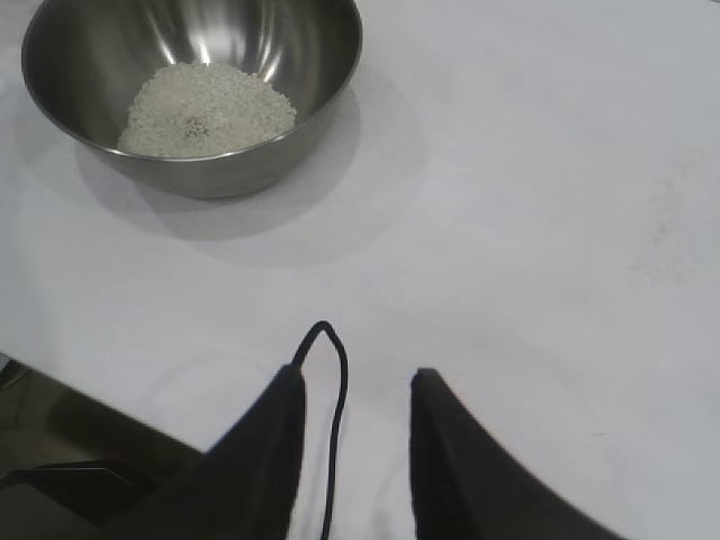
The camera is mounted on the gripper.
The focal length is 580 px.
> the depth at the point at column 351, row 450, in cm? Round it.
Around 26 centimeters.
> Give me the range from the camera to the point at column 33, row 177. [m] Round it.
Around 0.33 meters.
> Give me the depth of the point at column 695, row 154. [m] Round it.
Around 0.36 meters.
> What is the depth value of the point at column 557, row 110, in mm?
Around 376 millimeters.
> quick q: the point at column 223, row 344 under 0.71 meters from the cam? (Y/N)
Y.
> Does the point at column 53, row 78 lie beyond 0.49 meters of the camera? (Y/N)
N.
